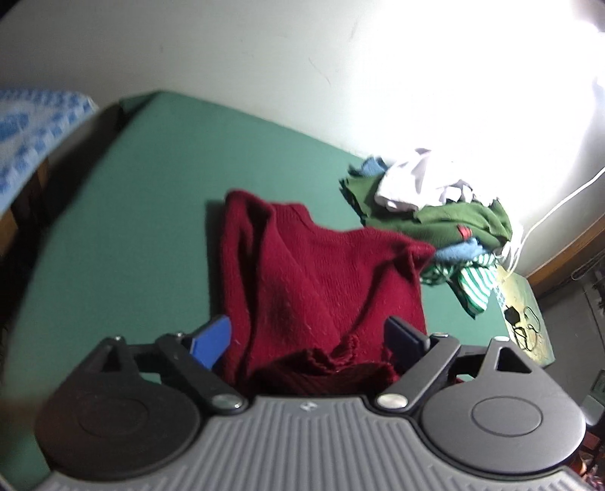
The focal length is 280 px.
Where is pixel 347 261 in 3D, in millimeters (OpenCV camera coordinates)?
(44, 14, 361)

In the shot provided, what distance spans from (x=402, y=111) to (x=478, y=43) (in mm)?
231

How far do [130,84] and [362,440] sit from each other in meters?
0.590

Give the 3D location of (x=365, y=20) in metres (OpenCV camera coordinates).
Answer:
(0.089, -0.387, 0.350)

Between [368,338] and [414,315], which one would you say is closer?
[368,338]

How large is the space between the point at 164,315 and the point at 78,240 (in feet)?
0.394

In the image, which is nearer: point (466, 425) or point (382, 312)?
point (466, 425)

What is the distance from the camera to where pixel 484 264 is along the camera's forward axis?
0.455 m

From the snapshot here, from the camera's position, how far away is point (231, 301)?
0.241 m

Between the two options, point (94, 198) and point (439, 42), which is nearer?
point (94, 198)

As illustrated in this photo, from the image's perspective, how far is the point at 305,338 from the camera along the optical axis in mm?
230

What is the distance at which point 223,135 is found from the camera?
39.8cm

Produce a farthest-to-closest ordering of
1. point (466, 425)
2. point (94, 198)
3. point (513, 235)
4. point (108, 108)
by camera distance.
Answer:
point (513, 235)
point (108, 108)
point (94, 198)
point (466, 425)

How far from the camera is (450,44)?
14.75 inches

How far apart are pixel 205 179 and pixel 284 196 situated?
11.2 cm

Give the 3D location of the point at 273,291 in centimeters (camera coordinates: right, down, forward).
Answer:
(-3.5, 3.6, 24.8)

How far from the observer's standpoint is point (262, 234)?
27.9cm

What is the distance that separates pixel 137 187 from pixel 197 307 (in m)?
0.159

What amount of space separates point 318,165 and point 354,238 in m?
0.168

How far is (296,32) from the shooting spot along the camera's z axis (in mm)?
363

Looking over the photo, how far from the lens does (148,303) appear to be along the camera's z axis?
0.215 meters

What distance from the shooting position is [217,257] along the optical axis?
0.278 meters

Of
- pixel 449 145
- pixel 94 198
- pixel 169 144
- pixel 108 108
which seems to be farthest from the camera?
pixel 449 145
